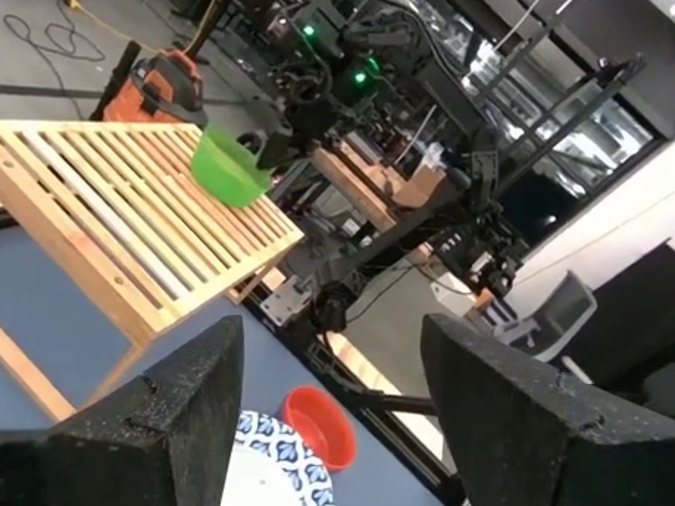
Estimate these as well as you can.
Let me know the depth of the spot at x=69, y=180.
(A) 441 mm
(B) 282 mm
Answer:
(A)
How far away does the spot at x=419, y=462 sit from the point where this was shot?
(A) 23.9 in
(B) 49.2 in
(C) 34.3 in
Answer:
(C)
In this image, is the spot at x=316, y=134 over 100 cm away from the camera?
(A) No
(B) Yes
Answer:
(A)
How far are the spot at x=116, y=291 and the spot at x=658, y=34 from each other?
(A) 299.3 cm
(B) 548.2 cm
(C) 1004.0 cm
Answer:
(B)
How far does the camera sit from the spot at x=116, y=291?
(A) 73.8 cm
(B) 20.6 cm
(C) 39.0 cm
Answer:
(C)
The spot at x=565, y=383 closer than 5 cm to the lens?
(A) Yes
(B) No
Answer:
(B)
